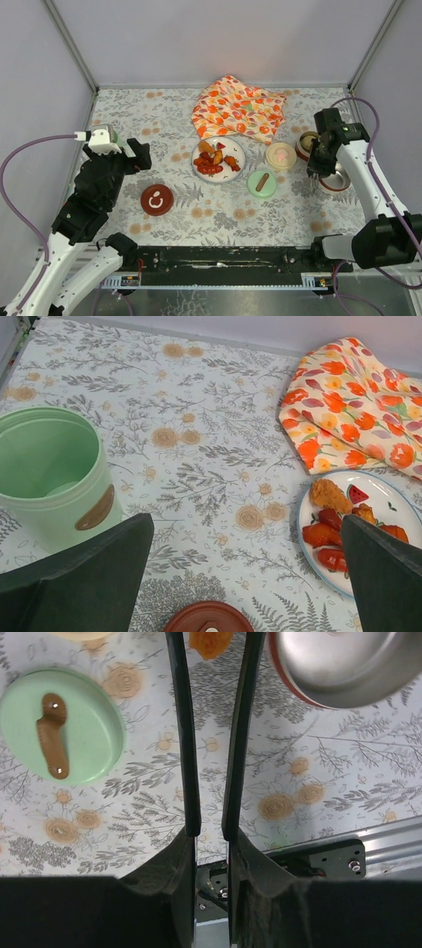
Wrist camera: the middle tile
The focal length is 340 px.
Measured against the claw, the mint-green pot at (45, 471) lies left.
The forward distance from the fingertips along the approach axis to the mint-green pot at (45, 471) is 17.8 cm.
